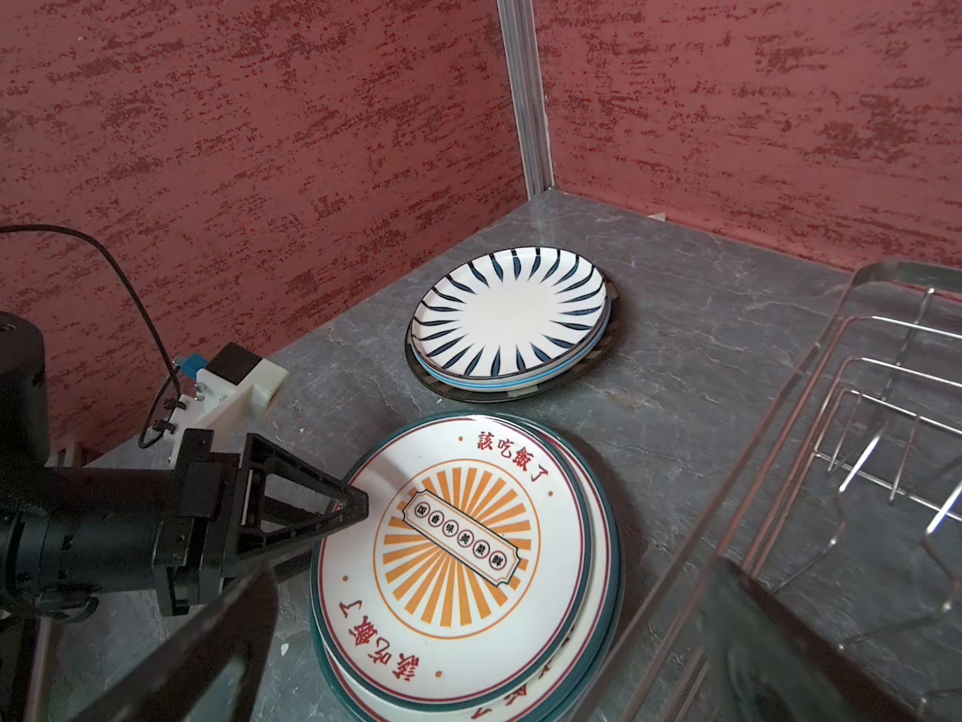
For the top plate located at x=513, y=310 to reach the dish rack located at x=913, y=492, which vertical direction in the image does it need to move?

Down

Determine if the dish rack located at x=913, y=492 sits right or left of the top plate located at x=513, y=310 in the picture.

Right

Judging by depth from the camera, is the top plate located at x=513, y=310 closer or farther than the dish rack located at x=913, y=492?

Farther

